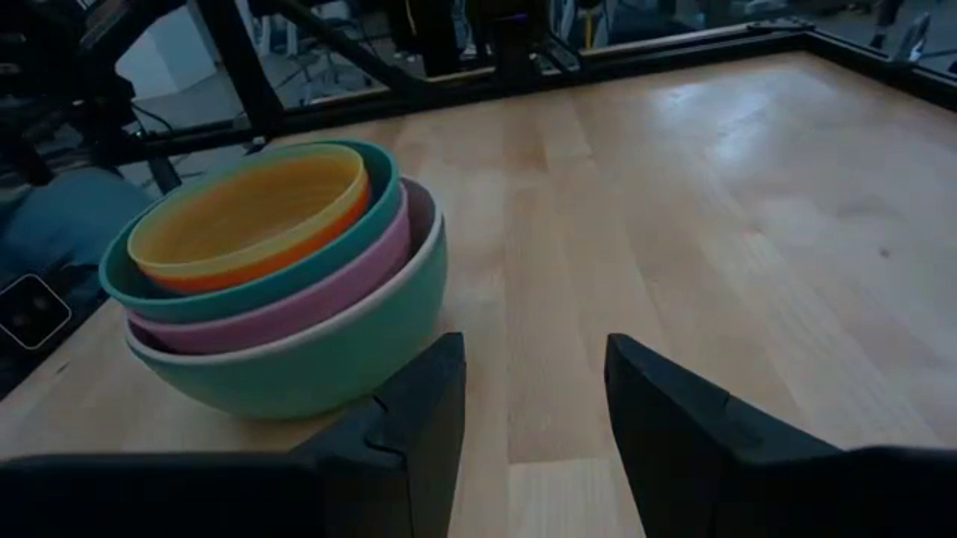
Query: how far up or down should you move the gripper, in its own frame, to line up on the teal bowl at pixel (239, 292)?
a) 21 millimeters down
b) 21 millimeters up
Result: a) 21 millimeters down
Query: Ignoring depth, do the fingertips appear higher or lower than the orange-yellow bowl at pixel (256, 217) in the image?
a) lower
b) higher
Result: a) lower
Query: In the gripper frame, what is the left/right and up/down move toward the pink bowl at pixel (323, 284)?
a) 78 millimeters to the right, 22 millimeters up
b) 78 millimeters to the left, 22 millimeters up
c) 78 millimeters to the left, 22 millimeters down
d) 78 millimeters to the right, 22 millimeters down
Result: c) 78 millimeters to the left, 22 millimeters down
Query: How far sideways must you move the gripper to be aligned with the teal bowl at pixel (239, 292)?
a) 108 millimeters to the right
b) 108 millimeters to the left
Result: b) 108 millimeters to the left
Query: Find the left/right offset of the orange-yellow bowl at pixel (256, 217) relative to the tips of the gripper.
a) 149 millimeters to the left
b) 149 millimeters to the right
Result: a) 149 millimeters to the left
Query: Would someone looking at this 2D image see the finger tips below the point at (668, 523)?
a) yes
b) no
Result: b) no
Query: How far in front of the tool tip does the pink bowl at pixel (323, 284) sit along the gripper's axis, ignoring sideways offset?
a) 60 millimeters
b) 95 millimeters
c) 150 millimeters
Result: b) 95 millimeters
